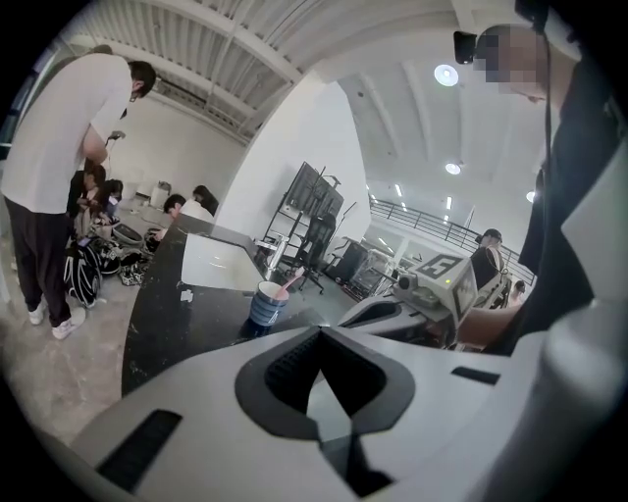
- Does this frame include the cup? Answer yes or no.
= Yes
